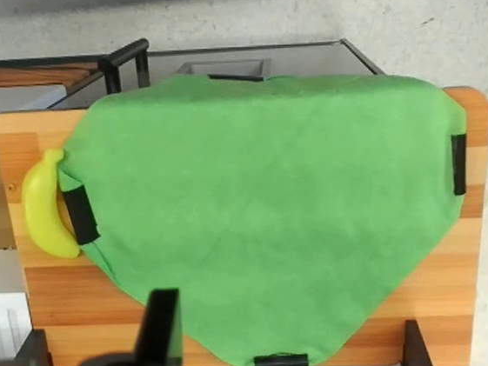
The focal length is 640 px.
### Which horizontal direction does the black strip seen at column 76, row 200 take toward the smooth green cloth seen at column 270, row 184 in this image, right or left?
right

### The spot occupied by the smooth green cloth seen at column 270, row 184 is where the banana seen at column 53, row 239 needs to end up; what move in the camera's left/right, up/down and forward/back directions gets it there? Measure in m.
right 0.183; up 0.046; back 0.000

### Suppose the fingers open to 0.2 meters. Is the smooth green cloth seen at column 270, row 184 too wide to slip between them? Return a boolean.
true

